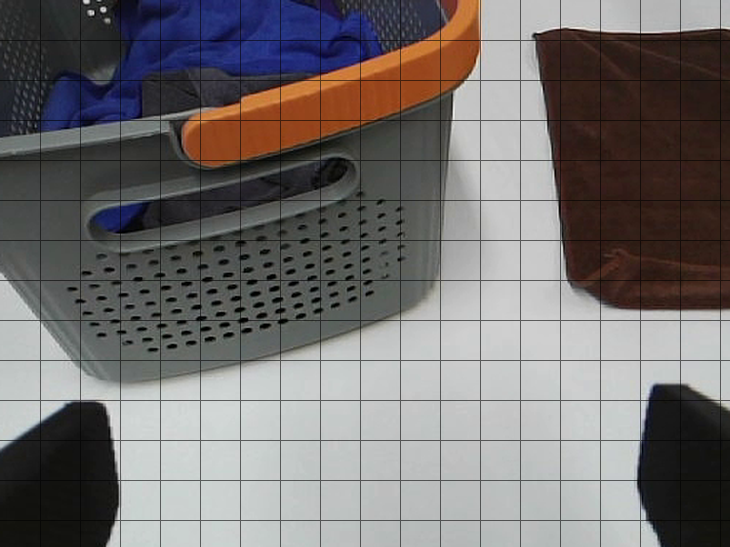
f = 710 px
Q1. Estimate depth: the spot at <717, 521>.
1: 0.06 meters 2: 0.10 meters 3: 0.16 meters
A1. 2: 0.10 meters

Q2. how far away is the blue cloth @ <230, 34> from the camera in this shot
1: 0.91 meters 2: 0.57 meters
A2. 2: 0.57 meters

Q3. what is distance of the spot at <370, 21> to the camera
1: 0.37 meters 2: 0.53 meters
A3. 2: 0.53 meters

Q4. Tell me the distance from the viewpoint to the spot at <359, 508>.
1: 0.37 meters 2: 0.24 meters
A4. 1: 0.37 meters

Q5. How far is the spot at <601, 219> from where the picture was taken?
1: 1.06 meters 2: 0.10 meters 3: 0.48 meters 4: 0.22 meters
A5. 3: 0.48 meters

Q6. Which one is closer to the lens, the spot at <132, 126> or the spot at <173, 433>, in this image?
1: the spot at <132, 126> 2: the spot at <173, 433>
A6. 1: the spot at <132, 126>

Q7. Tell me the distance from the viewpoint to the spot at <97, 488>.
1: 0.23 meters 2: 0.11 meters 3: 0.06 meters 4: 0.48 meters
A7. 2: 0.11 meters

